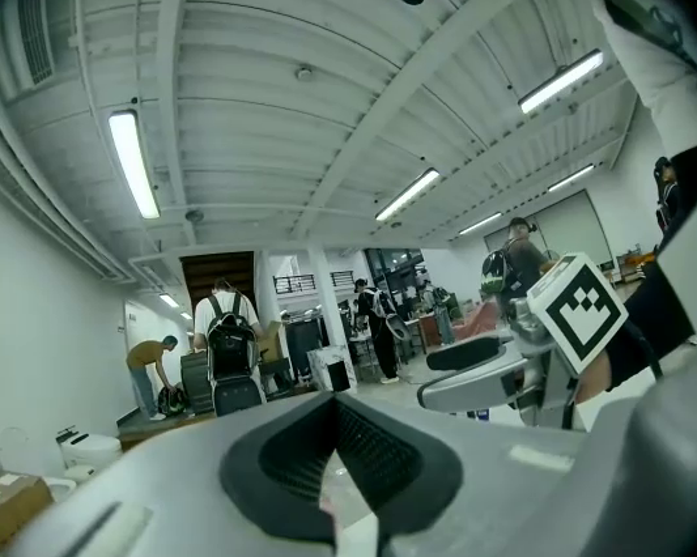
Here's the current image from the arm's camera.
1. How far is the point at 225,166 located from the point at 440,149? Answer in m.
About 2.46 meters apart.
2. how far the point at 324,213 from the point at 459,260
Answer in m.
Around 4.16 meters.
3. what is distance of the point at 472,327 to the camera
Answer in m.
I'd say 2.57 meters.
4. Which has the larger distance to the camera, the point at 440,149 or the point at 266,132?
It would be the point at 440,149.
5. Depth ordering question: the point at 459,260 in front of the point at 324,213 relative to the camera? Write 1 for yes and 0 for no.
0
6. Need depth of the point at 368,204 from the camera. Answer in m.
The depth is 3.12 meters.
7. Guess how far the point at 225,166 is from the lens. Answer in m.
Looks like 1.61 meters.
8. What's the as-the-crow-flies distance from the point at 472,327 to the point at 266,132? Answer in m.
approx 3.38 meters
